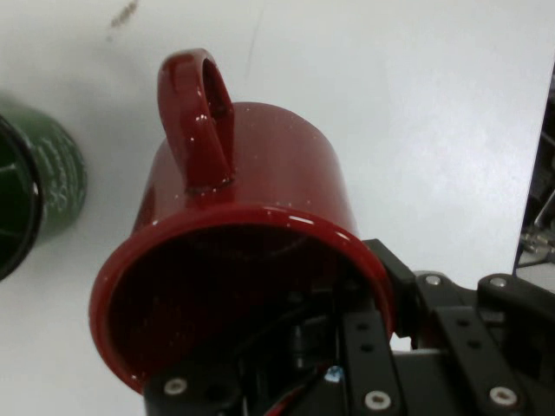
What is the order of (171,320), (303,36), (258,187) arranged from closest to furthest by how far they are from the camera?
(258,187) → (171,320) → (303,36)

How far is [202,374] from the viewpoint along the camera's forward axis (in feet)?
0.38

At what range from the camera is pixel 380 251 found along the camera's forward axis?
17.9 centimetres

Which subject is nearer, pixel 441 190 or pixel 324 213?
pixel 324 213

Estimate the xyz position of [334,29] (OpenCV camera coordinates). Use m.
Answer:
(0.031, -0.099, 0.295)

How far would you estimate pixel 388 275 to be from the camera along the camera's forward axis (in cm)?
16.2

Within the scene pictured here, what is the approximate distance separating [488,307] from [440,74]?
0.609 feet

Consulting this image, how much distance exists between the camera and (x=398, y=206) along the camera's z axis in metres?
0.31

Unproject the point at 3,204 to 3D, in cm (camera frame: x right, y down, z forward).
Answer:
(-15.1, -0.2, 29.2)

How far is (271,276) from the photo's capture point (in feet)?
0.76

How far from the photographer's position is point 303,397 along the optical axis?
0.10 metres

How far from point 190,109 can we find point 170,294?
0.10 meters

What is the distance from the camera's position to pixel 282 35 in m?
0.29

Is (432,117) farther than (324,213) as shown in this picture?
Yes

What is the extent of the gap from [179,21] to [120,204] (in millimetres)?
109

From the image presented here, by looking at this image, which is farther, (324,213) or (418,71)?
(418,71)

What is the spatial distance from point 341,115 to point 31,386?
0.25 meters

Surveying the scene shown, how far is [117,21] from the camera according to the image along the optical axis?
0.955ft

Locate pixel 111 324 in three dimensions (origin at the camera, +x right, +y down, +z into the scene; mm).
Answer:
(-50, 35, 158)

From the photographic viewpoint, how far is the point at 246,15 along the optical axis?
0.29 m

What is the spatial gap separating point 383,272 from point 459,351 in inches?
1.87

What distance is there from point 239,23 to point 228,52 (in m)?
0.02

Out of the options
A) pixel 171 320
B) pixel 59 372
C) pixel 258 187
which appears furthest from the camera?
pixel 59 372
